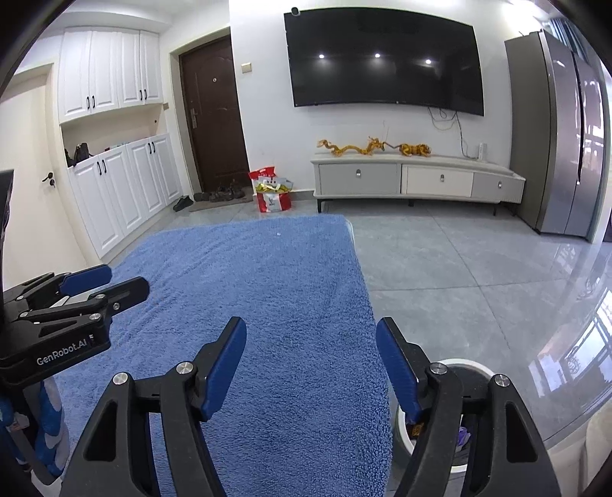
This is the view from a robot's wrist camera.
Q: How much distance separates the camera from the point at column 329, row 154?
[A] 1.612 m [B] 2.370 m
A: [A] 1.612 m
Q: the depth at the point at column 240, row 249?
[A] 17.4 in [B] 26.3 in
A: [A] 17.4 in
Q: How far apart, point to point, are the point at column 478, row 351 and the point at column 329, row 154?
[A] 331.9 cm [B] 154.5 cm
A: [B] 154.5 cm
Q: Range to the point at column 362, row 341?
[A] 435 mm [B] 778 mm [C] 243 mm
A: [C] 243 mm
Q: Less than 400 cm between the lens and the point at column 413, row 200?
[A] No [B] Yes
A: [B] Yes
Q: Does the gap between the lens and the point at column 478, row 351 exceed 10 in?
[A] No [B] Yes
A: [B] Yes
